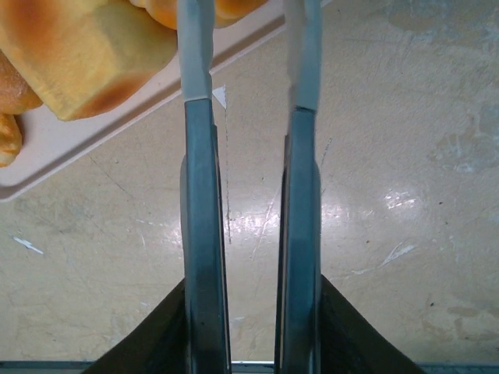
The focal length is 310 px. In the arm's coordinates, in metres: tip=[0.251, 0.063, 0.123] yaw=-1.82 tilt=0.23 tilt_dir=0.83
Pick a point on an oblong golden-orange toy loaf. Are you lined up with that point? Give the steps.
Oblong golden-orange toy loaf: pixel (83, 54)
Where the gripper would land: (254, 289)
Gap right in the image ≈ -0.100 m
Gap up in the image ≈ 0.072 m
Image right, in the arm's axes = (cos(yaw), sin(yaw)) = (cos(-1.82), sin(-1.82)) = (-0.247, -0.969)
Image up, in the arm's axes = (-sin(yaw), cos(yaw)) = (0.969, -0.247)
Move = gap right * image right + gap up * image up = -0.100 * (-0.247, -0.969) + 0.072 * (0.969, -0.247) = (0.094, 0.079) m
New position = tip + move = (0.251, 0.063) + (0.094, 0.079) = (0.345, 0.142) m
Distance to move = sqrt(0.094^2 + 0.079^2) = 0.123 m
Lined up (within 0.02 m)? 0.123 >= 0.02, so no
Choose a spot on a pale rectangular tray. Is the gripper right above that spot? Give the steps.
Pale rectangular tray: pixel (54, 142)
Where the gripper would land: (254, 289)
Gap right in the image ≈ -0.180 m
Gap up in the image ≈ 0.013 m
Image right, in the arm's axes = (cos(yaw), sin(yaw)) = (cos(-1.82), sin(-1.82)) = (-0.247, -0.969)
Image up, in the arm's axes = (-sin(yaw), cos(yaw)) = (0.969, -0.247)
Move = gap right * image right + gap up * image up = -0.180 * (-0.247, -0.969) + 0.013 * (0.969, -0.247) = (0.057, 0.171) m
New position = tip + move = (0.251, 0.063) + (0.057, 0.171) = (0.308, 0.234) m
Distance to move = sqrt(0.057^2 + 0.171^2) = 0.180 m
Lined up (within 0.02 m)? 0.180 >= 0.02, so no
